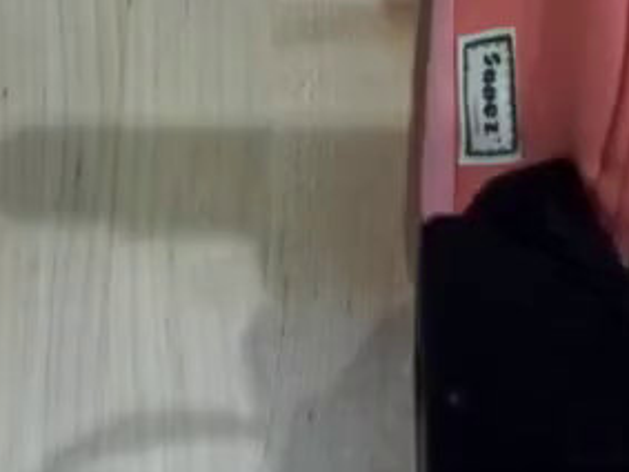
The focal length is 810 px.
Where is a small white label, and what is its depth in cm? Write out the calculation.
Position in the image: (490, 145)
Edges: (488, 32), (491, 163)
Apparent span = √((491 − 488)² + (163 − 32)²) = 131 px
Physical span ≈ 3.4 cm
Depth = focal length × physical span / apparent span = 810 × 3.4 / 131 = 21.0 cm
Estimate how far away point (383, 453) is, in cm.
24.7
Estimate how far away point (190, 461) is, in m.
0.236
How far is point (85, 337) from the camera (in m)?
0.236
